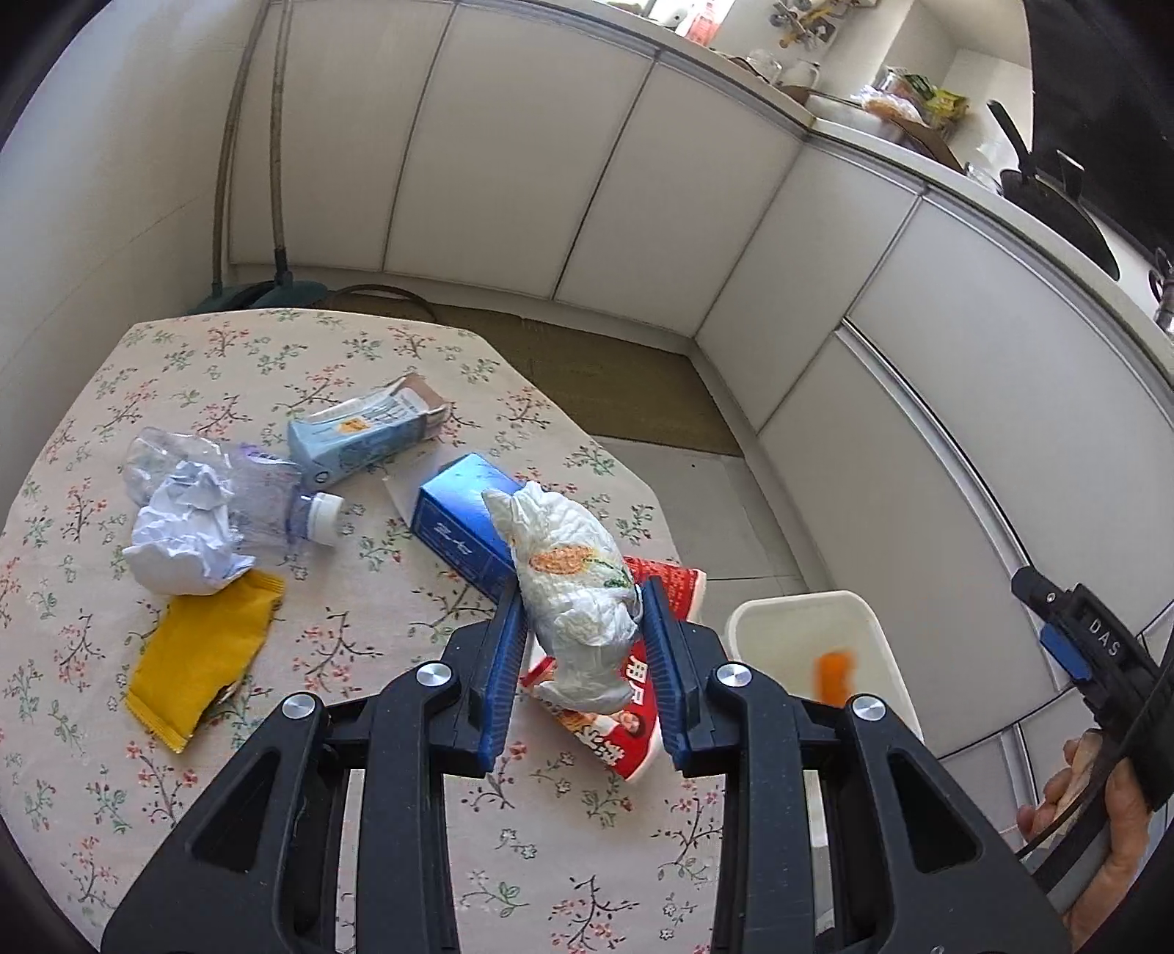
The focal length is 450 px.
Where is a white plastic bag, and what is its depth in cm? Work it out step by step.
Position in the image: (580, 597)
Opposite edges: (526, 607), (632, 580)
Size in the image = √((632 − 526)² + (607 − 580)²) = 109 px
Actual size ≈ 2.8 cm
Distance = focal length × actual size ÷ size in the image = 450 × 2.8 ÷ 109 = 11.6 cm
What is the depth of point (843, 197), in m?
0.669
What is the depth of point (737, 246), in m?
0.955
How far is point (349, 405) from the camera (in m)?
0.307
